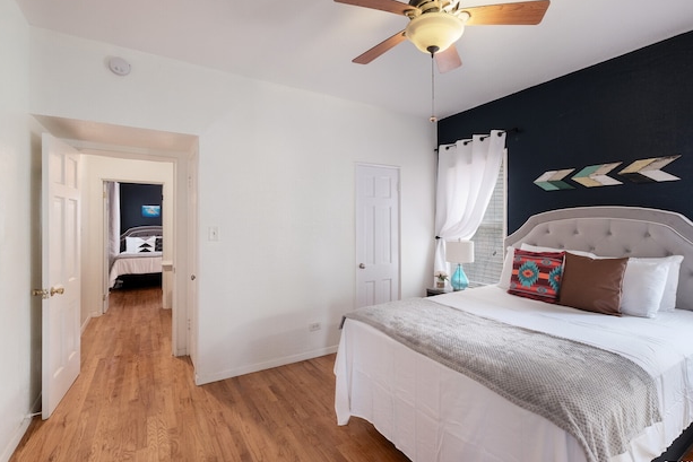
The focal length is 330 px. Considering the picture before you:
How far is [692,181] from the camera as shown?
7.69 ft

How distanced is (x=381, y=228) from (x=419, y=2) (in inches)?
96.6

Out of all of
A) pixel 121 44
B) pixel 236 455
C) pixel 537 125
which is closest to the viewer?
pixel 236 455

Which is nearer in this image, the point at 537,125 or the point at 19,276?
the point at 19,276

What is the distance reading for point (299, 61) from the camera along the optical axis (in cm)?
277

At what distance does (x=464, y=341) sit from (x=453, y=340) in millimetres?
49

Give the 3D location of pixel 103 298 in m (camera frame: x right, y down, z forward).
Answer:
(-3.57, 1.00, 4.93)

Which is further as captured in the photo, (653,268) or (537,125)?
(537,125)

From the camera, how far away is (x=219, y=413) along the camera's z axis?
2.42 metres

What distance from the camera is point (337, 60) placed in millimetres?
2740

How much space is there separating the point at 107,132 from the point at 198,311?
165 centimetres

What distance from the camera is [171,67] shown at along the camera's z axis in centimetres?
274

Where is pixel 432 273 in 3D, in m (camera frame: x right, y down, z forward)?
(1.11, 0.56, 4.27)

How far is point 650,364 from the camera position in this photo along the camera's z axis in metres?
1.46

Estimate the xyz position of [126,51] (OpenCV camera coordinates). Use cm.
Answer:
(-169, -138, 258)

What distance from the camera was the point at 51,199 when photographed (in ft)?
7.86

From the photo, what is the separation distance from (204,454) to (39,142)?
256 centimetres

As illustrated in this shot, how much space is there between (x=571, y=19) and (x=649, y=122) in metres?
1.07

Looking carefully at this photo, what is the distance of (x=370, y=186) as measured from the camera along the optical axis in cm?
381

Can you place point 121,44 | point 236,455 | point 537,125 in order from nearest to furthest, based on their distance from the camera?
point 236,455, point 121,44, point 537,125

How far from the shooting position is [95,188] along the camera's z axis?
193 inches

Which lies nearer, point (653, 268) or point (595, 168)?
point (653, 268)

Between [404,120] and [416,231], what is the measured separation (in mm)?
1355
